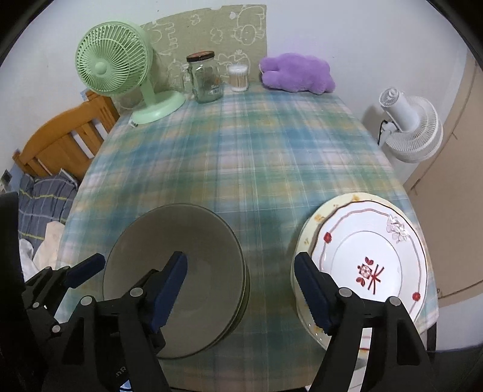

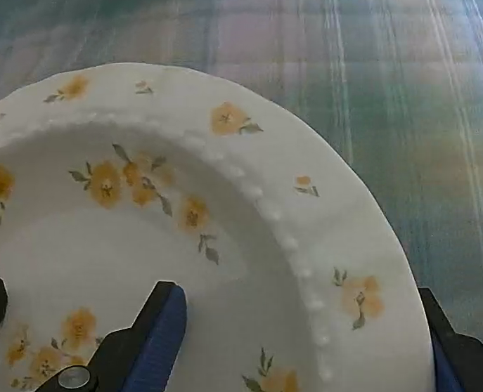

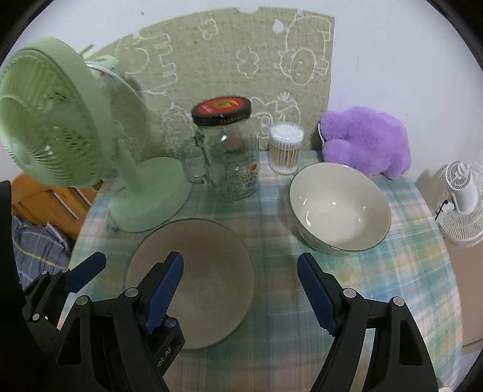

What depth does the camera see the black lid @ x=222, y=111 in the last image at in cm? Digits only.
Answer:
17.9
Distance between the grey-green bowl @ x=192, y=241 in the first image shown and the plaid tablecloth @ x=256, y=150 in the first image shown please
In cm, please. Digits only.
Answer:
23.1
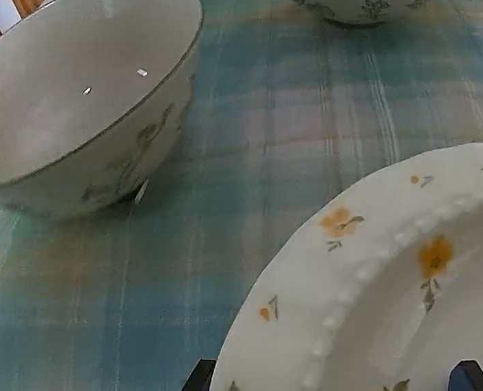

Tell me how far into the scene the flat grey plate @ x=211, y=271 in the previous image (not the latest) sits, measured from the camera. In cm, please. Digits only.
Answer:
17.9
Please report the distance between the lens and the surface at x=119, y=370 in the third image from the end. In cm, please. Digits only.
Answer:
8.0
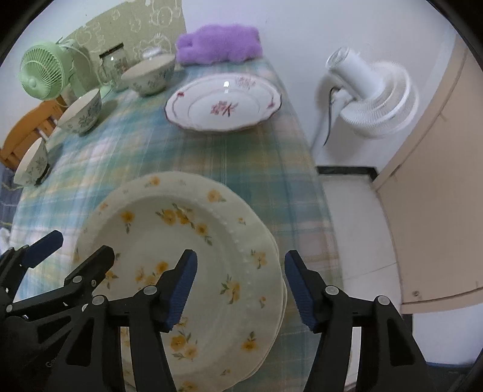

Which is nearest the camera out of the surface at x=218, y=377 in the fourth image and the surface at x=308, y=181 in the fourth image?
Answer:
surface at x=218, y=377 in the fourth image
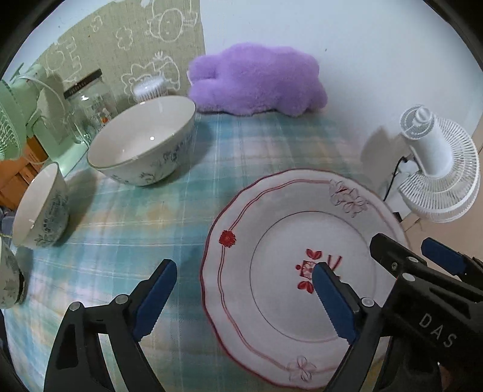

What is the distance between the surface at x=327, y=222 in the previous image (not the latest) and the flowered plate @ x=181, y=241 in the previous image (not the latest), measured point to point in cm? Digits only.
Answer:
14.8
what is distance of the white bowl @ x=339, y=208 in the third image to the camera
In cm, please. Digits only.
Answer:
22.3
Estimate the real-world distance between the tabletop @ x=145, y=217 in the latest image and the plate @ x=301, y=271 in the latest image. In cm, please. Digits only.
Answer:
15.7
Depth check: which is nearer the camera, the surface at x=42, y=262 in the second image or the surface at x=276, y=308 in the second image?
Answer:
surface at x=276, y=308 in the second image
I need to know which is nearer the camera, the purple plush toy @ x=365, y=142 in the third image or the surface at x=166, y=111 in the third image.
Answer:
purple plush toy @ x=365, y=142 in the third image
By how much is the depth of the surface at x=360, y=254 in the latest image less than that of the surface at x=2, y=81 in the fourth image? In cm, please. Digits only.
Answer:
3.7
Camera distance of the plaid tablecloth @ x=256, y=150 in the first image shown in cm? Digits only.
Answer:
32.1
